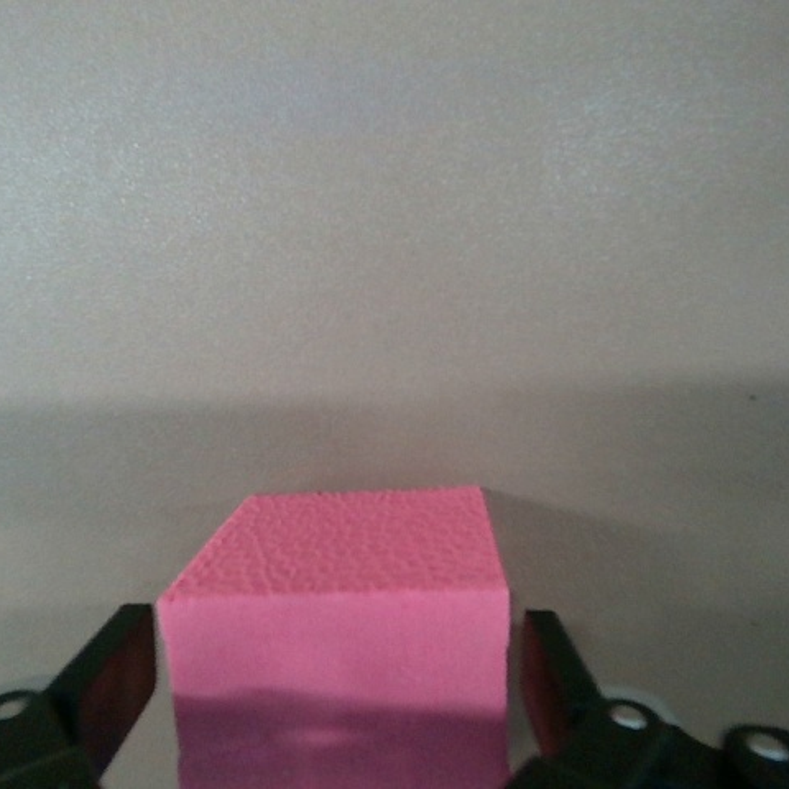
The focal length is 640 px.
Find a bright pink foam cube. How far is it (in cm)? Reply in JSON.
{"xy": [336, 628], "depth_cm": 10.9}
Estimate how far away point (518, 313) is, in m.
0.152
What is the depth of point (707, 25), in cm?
13.9
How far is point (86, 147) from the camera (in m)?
0.153
